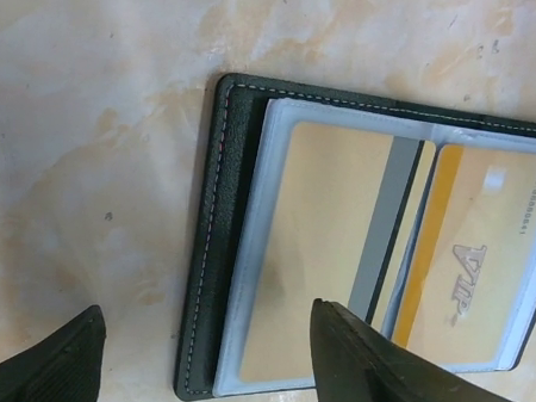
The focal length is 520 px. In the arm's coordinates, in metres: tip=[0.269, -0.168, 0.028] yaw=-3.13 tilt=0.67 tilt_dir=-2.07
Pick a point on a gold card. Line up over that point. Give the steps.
Gold card: at (491, 185)
Where the gripper would land: (202, 302)
Offset right in the picture ≈ 0.108 m
Offset up in the picture ≈ 0.031 m
Picture right, in the arm's axes = (cos(yaw), sin(yaw)) = (cos(-3.13), sin(-3.13)) = (-1.000, -0.012)
Picture up, in the arm's axes = (-sin(yaw), cos(yaw)) = (0.012, -1.000)
Move = offset right × picture right + offset up × picture up = 0.108 × (-1.000, -0.012) + 0.031 × (0.012, -1.000) = (-0.108, -0.032) m
Goal = tip + move = (0.269, -0.168) + (-0.108, -0.032) = (0.161, -0.200) m
Distance to move = √((-0.108)² + (-0.032)²) = 0.113 m
Lined up before moving (within 0.02 m)? 0.113 ≥ 0.02, so no
